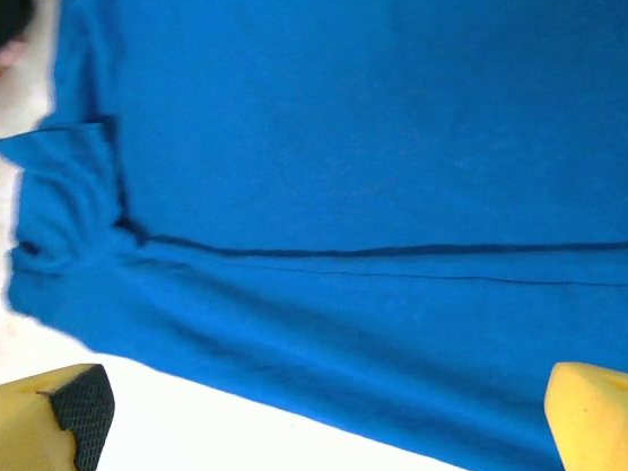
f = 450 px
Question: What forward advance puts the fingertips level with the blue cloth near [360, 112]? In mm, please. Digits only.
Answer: 166

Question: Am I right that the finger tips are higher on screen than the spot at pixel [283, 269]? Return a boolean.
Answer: false

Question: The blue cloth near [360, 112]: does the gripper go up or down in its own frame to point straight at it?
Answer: up

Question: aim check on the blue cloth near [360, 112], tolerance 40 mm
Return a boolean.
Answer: true

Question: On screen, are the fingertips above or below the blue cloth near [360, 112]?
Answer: below

